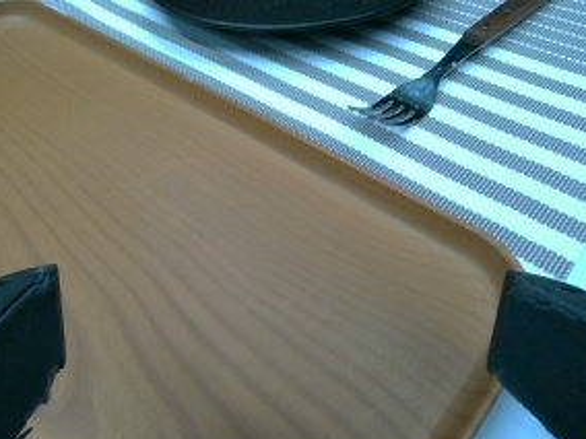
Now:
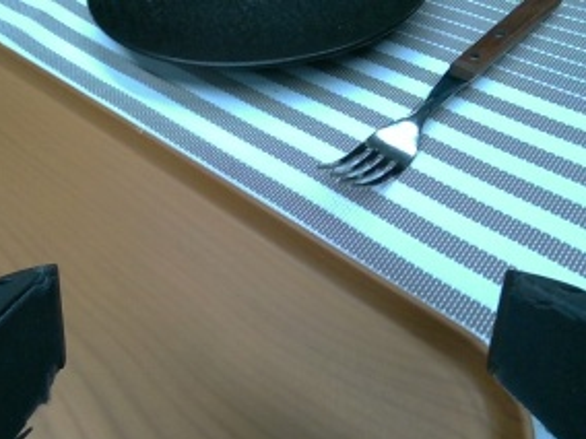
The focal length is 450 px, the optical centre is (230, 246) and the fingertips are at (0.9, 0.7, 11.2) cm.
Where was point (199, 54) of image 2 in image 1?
[239, 19]
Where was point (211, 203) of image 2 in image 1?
[252, 139]
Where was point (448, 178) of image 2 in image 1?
[462, 125]
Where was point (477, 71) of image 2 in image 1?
[488, 39]
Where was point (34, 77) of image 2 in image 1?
[90, 42]
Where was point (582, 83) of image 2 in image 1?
[582, 52]
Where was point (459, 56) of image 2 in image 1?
[471, 26]
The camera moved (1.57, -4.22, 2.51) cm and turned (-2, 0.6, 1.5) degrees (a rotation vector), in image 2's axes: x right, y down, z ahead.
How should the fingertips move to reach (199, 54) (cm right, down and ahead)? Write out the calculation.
Match in image 1: (239, 19)
Lens distortion: small
Without the rotation = (239, 19) rotated by (2, -0.6, -1.5) degrees = (228, -1)
Shift in y = -1 − 54 = -55 px
Pixels from centre = -1 − 246 = -247 px
Depth = (focal length × move down − pixels from centre × move ahead) ÷ shift = (450 × (-4.22) − (-247) × 2.51) ÷ (-55) = (-1899 − (-619.97)) ÷ (-55) = -1279.03 ÷ (-55) = 23.3 cm
Right of the camera = (x − centre x) × depth ÷ focal length = (199 − 230) × 23.3 ÷ 450 = -1.6 cm
Down from the camera = (y − centre y) × depth ÷ focal length = (54 − 246) × 23.3 ÷ 450 = -9.9 cm
Offset = (right, down, depth) − fingertips = (-1.6, -9.9, 23.3) − (0.9, 0.7, 11.2) = (-2.5, -10.6, 12.1) cm
Would closing now pinch that exact spot? no
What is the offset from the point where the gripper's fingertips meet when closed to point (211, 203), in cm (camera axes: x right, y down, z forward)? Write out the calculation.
Match in image 1: (252, 139)
Lens distortion: small
Without the rotation = (252, 139) rotated by (2, -0.6, -1.5) degrees = (244, 122)
Shift in y = 122 − 203 = -81 px
Pixels from centre = 122 − 246 = -124 px
Depth = (focal length × move down − pixels from centre × move ahead) ÷ shift = (450 × (-4.22) − (-124) × 2.51) ÷ (-81) = (-1899 − (-311.24)) ÷ (-81) = -1587.76 ÷ (-81) = 19.6 cm
Right of the camera = (x − centre x) × depth ÷ focal length = (211 − 230) × 19.6 ÷ 450 = -0.8 cm
Down from the camera = (y − centre y) × depth ÷ focal length = (203 − 246) × 19.6 ÷ 450 = -1.9 cm
Offset = (right, down, depth) − fingertips = (-0.8, -1.9, 19.6) − (0.9, 0.7, 11.2) = (-1.7, -2.6, 8.4) cm
Would closing now pinch that exact spot? no
